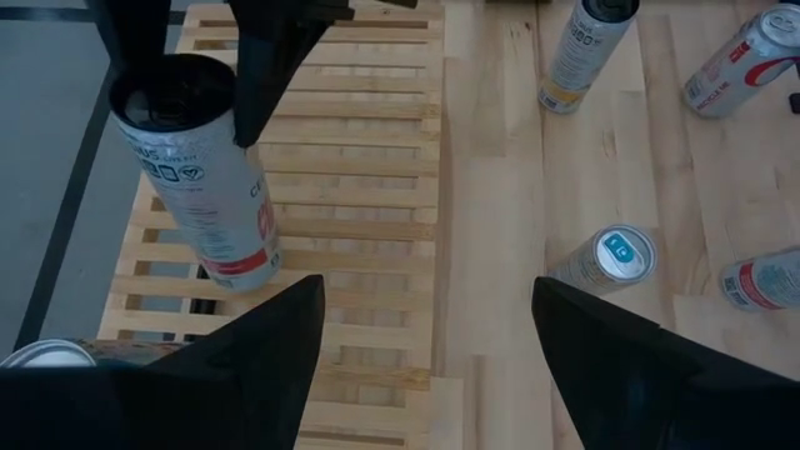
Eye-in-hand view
axial distance tip to the blue-topped can @ 613,261 - 211 mm.
the blue-topped can @ 613,261 horizontal side vs hand - Right.
